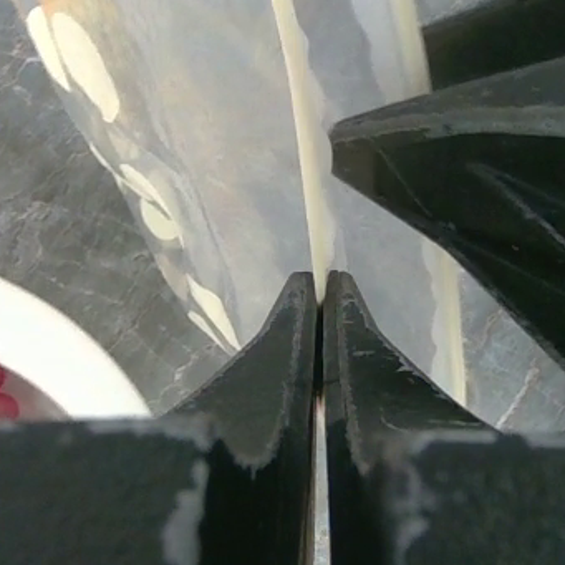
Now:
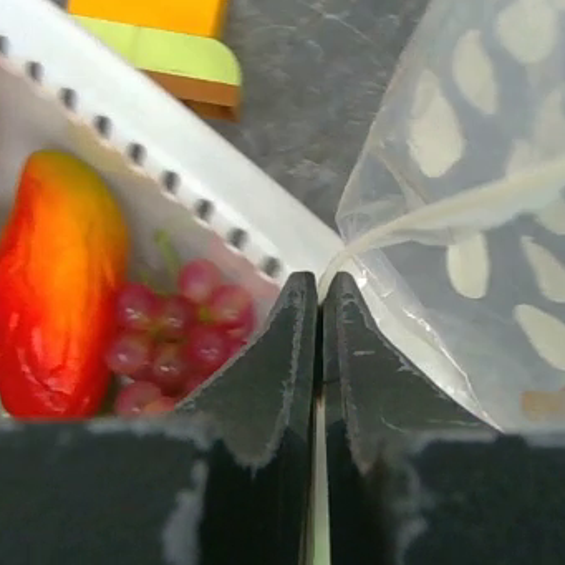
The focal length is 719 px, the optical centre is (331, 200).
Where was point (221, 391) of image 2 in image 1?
on the gripper
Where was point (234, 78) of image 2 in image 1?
out of view
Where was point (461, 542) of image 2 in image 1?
on the gripper
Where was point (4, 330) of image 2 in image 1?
out of view
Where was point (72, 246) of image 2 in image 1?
out of view
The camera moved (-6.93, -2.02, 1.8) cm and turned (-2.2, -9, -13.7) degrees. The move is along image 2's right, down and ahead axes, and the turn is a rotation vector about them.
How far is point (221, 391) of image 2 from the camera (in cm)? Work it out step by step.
Match in image 1: it moves with the camera, so can't triangulate
Depth ≈ 8.7 cm
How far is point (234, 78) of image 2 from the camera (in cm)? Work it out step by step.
Match in image 1: out of view, so can't triangulate
Depth ≈ 31.0 cm
